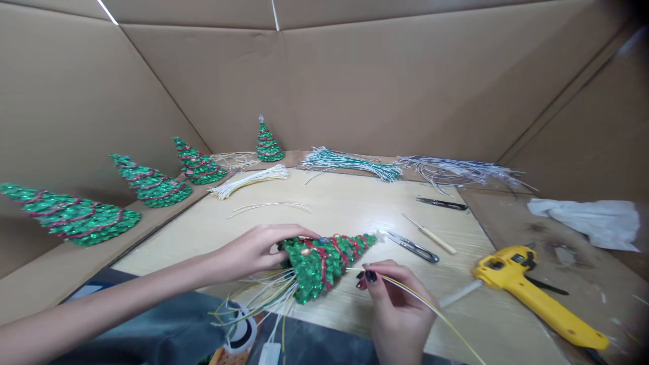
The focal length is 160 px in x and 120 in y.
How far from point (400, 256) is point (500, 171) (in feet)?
1.645

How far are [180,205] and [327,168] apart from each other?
42.7 cm

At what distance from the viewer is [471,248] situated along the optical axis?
0.288 metres

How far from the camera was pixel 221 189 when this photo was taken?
0.433 metres

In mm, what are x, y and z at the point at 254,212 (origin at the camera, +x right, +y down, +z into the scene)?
(-162, 91, 379)

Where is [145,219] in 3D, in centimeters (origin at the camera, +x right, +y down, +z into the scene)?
(-40.5, 10.9, 36.2)

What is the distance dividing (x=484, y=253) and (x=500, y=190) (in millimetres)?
264

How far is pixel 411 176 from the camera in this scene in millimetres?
486

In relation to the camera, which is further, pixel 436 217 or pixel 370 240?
pixel 436 217

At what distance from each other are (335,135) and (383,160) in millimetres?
224

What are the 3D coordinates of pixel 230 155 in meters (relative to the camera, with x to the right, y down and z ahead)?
(-0.364, -0.149, 0.630)

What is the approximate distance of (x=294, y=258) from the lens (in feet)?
0.627

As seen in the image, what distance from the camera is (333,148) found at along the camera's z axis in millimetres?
633

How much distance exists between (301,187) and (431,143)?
0.522 m

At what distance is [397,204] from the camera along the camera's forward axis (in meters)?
0.388

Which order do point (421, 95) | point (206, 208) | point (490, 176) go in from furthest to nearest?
point (421, 95), point (490, 176), point (206, 208)

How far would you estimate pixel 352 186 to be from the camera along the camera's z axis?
0.457 meters

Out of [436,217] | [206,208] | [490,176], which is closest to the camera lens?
[436,217]

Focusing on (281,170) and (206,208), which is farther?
(281,170)

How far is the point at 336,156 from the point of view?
577 millimetres

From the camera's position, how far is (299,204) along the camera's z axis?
0.400m

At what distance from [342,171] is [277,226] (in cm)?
35.0

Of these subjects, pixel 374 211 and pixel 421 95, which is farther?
pixel 421 95
